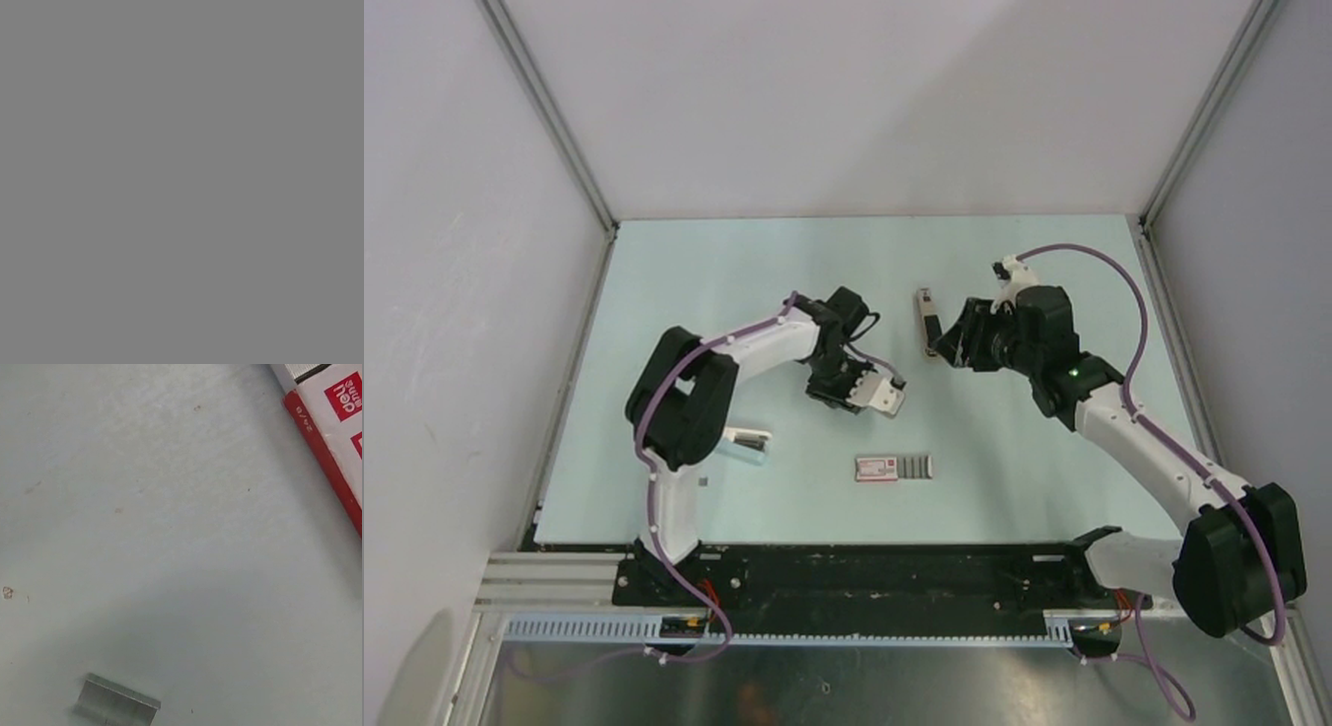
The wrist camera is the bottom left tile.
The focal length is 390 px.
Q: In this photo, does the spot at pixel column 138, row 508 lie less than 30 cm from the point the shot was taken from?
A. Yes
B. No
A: A.
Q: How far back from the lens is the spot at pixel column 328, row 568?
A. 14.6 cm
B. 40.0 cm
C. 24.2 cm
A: A.
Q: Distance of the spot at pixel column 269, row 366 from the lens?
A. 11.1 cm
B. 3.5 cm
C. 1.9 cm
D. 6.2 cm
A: A.
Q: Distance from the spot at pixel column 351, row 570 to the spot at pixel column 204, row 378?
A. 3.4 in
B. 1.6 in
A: A.
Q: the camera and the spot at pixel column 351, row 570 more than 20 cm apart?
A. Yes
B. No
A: B.
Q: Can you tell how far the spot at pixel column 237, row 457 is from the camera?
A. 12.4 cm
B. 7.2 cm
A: A.
